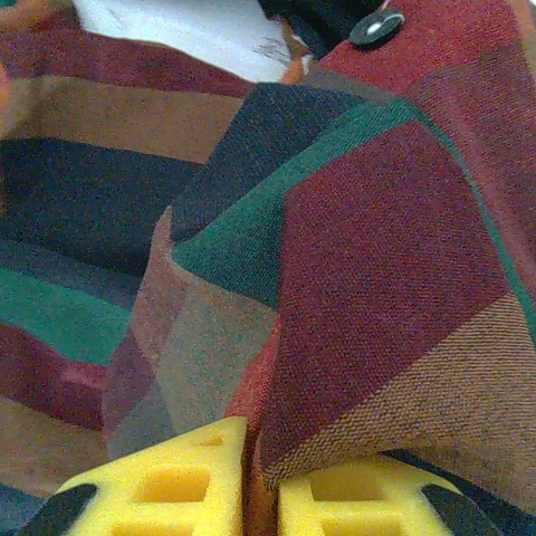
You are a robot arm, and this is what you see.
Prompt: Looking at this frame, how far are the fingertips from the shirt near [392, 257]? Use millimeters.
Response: 48

